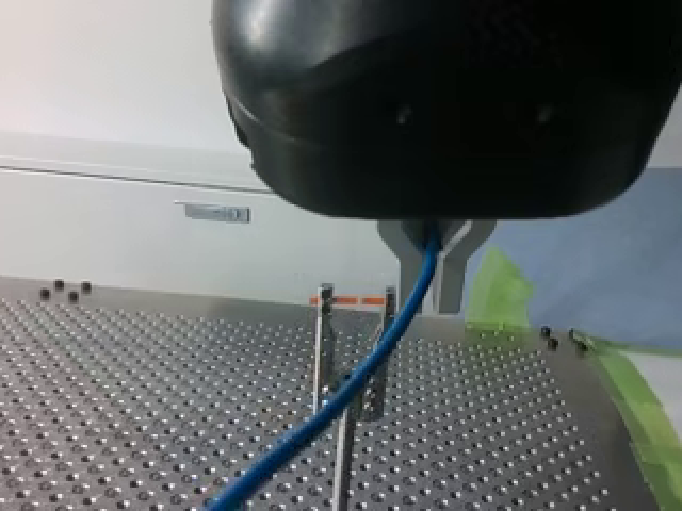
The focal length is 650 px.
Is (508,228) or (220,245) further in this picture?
(220,245)

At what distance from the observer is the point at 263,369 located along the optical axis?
563mm

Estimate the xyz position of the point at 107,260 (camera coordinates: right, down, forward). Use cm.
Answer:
(-42.7, 1.0, 122.0)

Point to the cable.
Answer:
[346,401]

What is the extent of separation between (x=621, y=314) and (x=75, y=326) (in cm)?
63.2

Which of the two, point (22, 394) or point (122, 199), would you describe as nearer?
point (22, 394)

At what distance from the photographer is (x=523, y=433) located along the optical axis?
48.7 cm

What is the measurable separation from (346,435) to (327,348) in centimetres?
4.6

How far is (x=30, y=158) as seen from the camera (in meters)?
1.21

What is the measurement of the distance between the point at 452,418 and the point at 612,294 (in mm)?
441

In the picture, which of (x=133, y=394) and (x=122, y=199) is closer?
(x=133, y=394)

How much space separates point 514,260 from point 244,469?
607mm

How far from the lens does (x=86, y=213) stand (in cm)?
119.8

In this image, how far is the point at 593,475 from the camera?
44.3cm

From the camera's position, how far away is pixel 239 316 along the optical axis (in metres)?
0.68

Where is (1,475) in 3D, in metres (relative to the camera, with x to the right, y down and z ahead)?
(-0.208, 0.135, 0.406)

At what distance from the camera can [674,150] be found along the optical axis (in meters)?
1.24

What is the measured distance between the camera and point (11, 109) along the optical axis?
141.7cm
